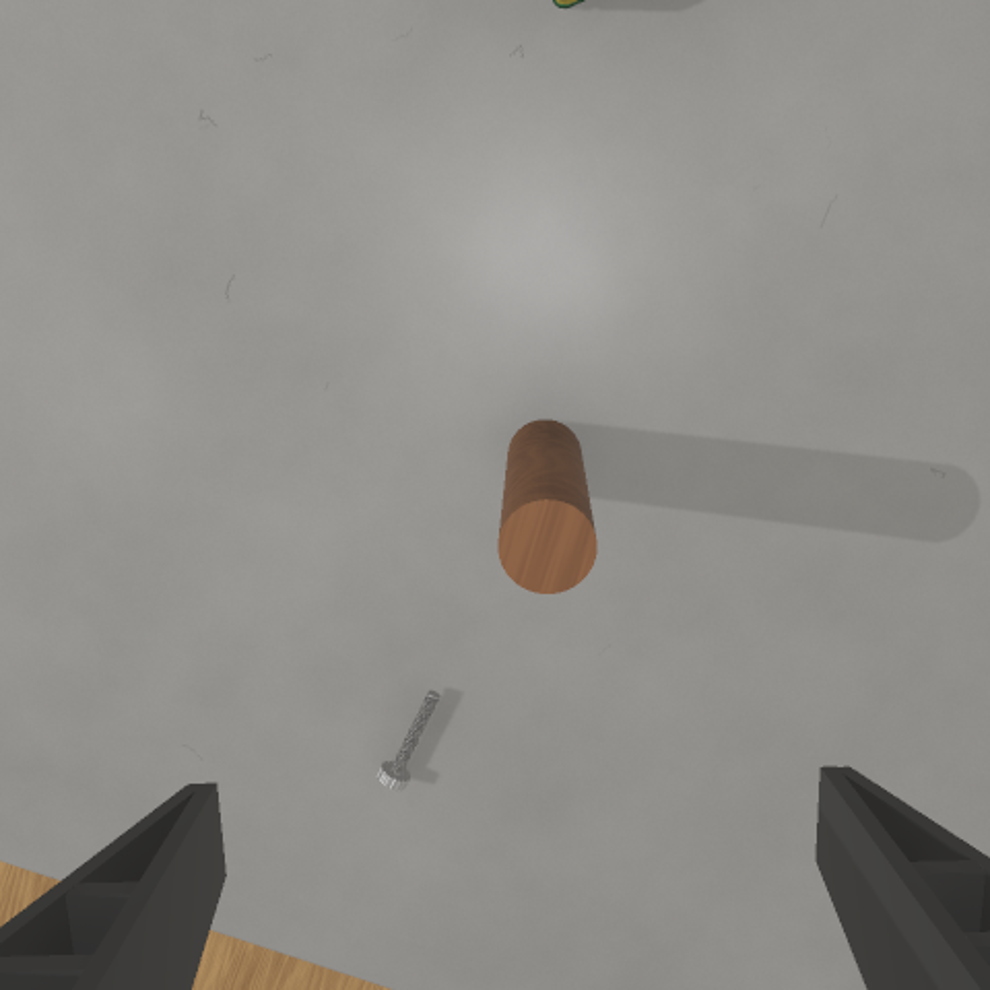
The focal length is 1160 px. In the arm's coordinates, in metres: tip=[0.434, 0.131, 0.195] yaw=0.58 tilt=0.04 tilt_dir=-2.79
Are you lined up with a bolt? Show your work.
Bolt: pixel (397, 770)
Spot straight below the gripper: (526, 544)
Offset right in the picture ≈ -0.041 m
Offset up in the picture ≈ -0.093 m
Picture right, in the arm's axes = (cos(yaw), sin(yaw)) = (cos(0.58), sin(0.58)) = (0.836, 0.548)
Picture up, in the arm's axes = (-sin(yaw), cos(yaw)) = (-0.548, 0.836)
Move = offset right × picture right + offset up × picture up = -0.041 × (0.836, 0.548) + (-0.093) × (-0.548, 0.836) = (0.017, -0.100) m
Target = tip + move = (0.434, 0.131) + (0.017, -0.100) = (0.451, 0.031) m
Distance to move = √(0.017² + (-0.100)²) = 0.101 m
Lined up (within 0.02 m)? 0.101 ≥ 0.02, so no
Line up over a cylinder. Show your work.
Cylinder: pixel (545, 510)
Spot straight below the gripper: (526, 544)
Offset right in the picture ≈ 0.004 m
Offset up in the picture ≈ 0.008 m
Picture right, in the arm's axes = (cos(yaw), sin(yaw)) = (cos(0.58), sin(0.58)) = (0.836, 0.548)
Picture up, in the arm's axes = (-sin(yaw), cos(yaw)) = (-0.548, 0.836)
Move = offset right × picture right + offset up × picture up = 0.004 × (0.836, 0.548) + 0.008 × (-0.548, 0.836) = (-0.001, 0.009) m
Target = tip + move = (0.434, 0.131) + (-0.001, 0.009) = (0.433, 0.140) m
Distance to move = √((-0.001)² + 0.009²) = 0.009 m
Lined up already (within 0.02 m)? 0.009 < 0.02, so yes
